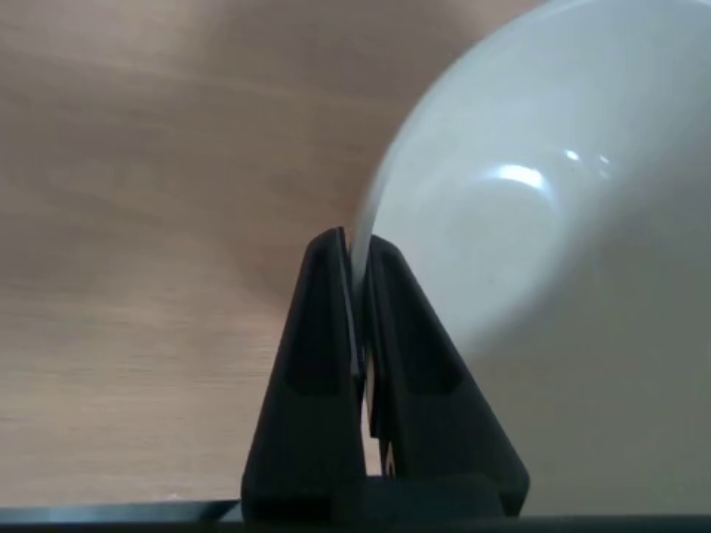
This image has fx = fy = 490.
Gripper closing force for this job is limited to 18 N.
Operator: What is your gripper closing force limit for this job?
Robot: My gripper closing force limit is 18 N.
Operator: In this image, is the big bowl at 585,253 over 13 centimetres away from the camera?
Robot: Yes
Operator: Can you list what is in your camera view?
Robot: A white round dish, gripper fingers, a wood-look surface
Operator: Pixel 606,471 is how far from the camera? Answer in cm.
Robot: It's roughly 14.9 centimetres from the lens.
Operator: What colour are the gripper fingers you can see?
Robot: Black
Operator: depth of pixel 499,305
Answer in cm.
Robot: Its depth is about 17.1 centimetres.
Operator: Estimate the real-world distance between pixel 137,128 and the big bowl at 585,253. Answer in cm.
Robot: Best guess: 16.4 centimetres.
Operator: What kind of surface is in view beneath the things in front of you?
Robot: It is a brown surface that looks like wood.
